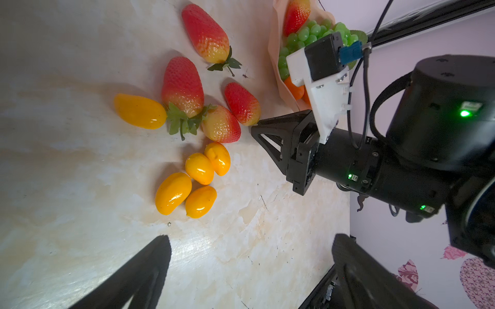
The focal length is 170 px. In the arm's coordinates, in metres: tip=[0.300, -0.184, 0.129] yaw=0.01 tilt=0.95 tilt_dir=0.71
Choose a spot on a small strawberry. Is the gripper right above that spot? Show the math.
Small strawberry: pixel (220, 126)
Where the gripper would land: (173, 212)
Error right in the image: about 0.043 m
Error up in the image: about 0.081 m
Image right, in the arm's axes = (cos(yaw), sin(yaw)) = (cos(0.01), sin(0.01)) = (1.000, 0.010)
Image up, in the arm's axes = (-sin(yaw), cos(yaw)) = (-0.010, 1.000)
Move = error right * image right + error up * image up = 0.043 * (1.000, 0.010) + 0.081 * (-0.010, 1.000) = (0.042, 0.081) m
New position = tip + move = (0.300, -0.184) + (0.042, 0.081) = (0.342, -0.103) m
Distance to move = sqrt(0.042^2 + 0.081^2) = 0.091 m
Lined up (within 0.02 m)? 0.091 >= 0.02, so no
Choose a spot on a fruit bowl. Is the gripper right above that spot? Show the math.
Fruit bowl: pixel (318, 14)
Where the gripper would land: (173, 212)
Error right in the image: about 0.261 m
Error up in the image: about 0.323 m
Image right, in the arm's axes = (cos(yaw), sin(yaw)) = (cos(0.01), sin(0.01)) = (1.000, 0.010)
Image up, in the arm's axes = (-sin(yaw), cos(yaw)) = (-0.010, 1.000)
Move = error right * image right + error up * image up = 0.261 * (1.000, 0.010) + 0.323 * (-0.010, 1.000) = (0.258, 0.326) m
New position = tip + move = (0.300, -0.184) + (0.258, 0.326) = (0.558, 0.142) m
Distance to move = sqrt(0.258^2 + 0.326^2) = 0.416 m
Lined up (within 0.02 m)? 0.416 >= 0.02, so no
